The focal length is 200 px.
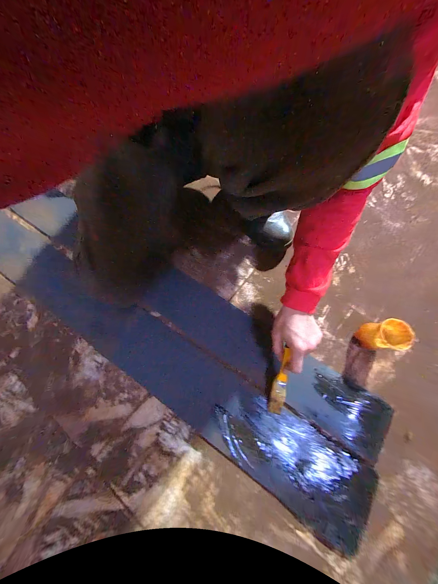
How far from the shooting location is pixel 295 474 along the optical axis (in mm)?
373

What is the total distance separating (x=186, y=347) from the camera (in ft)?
1.481

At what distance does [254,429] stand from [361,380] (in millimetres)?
255

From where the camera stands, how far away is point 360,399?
40.4 centimetres

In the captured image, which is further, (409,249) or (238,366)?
(409,249)

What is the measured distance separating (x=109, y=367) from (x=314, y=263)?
469mm

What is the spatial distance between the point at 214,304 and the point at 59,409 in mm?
393

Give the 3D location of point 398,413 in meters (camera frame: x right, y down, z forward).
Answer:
(0.368, 0.249, 0.400)

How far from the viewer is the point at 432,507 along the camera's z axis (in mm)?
361

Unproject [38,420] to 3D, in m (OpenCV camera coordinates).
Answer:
(-0.374, 0.266, 0.404)

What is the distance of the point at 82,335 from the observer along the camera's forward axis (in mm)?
447

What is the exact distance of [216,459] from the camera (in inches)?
14.85

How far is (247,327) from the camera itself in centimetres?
45.6

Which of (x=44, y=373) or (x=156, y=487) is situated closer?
(x=156, y=487)

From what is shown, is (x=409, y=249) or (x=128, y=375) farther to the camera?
(x=409, y=249)

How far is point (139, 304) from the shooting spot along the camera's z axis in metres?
0.466

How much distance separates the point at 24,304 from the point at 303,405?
0.677m

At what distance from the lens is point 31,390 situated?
0.417m

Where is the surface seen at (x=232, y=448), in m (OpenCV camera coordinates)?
(0.027, 0.307, 0.381)

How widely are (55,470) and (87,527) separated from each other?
113 mm

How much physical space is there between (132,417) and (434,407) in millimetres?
622
